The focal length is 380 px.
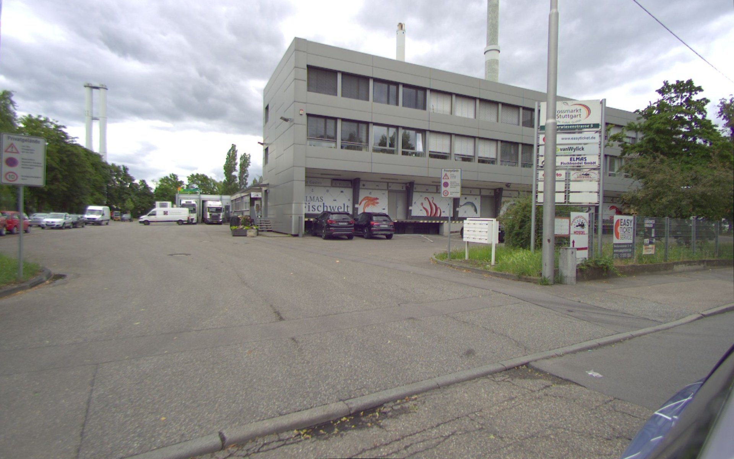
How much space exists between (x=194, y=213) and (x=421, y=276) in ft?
197

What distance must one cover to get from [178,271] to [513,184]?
3024 centimetres

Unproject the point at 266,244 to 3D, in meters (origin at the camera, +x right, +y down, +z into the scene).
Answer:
(-4.68, 0.94, 18.55)

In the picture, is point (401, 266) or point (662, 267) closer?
point (401, 266)

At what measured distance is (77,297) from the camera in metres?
6.77

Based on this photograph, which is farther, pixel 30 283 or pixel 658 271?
pixel 658 271

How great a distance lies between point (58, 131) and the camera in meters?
67.5

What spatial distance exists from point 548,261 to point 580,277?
159 cm

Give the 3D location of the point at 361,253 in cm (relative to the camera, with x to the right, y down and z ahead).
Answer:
(-3, 109, 1524)

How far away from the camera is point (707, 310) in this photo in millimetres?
7419

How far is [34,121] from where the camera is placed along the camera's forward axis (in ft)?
210

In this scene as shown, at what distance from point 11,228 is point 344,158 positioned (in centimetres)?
2380

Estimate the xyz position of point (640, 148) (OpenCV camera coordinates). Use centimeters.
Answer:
(1497, -395, 2038)

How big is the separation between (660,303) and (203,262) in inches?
465

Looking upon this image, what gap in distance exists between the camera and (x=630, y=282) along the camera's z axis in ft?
33.7

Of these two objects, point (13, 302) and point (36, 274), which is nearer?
point (13, 302)

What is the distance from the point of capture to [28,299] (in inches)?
255

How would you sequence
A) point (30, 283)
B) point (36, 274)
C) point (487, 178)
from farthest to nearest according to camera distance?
point (487, 178) → point (36, 274) → point (30, 283)

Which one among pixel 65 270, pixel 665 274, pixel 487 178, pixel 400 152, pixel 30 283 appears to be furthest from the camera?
pixel 487 178

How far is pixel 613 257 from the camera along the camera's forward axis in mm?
11297

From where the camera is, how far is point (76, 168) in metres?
72.8

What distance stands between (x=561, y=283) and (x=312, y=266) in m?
6.68

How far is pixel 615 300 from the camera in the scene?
314 inches
